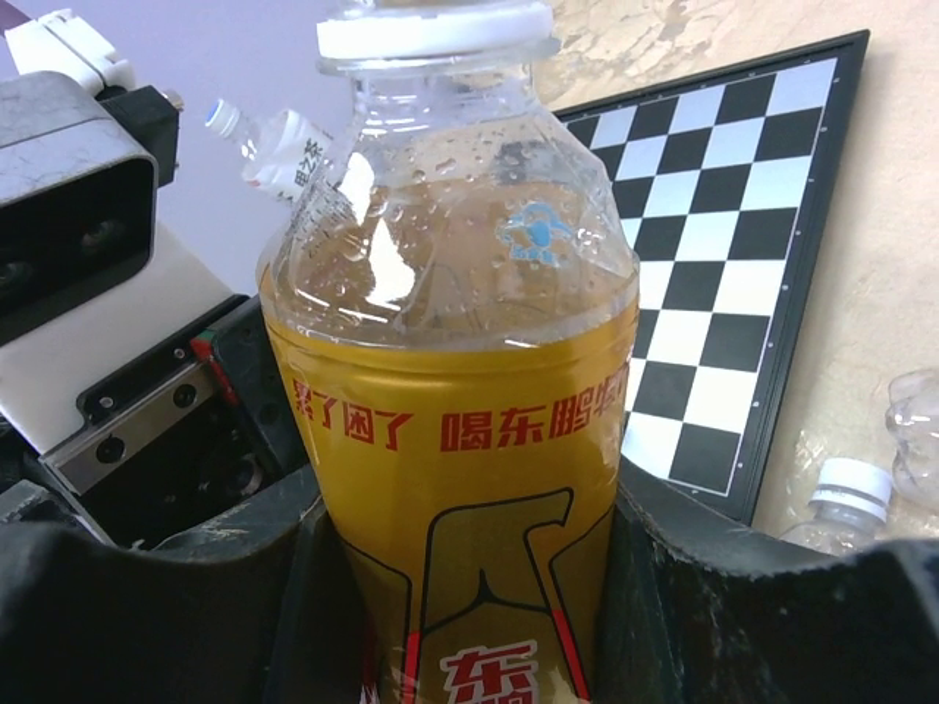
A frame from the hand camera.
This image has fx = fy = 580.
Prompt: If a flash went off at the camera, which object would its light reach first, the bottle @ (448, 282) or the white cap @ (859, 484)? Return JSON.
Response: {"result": "the bottle"}

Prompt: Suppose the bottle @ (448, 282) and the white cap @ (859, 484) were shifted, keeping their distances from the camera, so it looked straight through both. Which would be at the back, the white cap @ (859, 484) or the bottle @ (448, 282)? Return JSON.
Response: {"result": "the white cap"}

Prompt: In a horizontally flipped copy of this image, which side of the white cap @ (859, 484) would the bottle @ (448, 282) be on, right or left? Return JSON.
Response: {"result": "right"}

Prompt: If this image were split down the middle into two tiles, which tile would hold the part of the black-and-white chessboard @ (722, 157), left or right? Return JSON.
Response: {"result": "right"}

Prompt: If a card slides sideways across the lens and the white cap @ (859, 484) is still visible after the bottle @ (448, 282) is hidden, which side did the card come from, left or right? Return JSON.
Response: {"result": "left"}

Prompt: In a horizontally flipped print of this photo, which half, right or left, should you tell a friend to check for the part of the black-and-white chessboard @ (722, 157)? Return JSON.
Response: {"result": "left"}

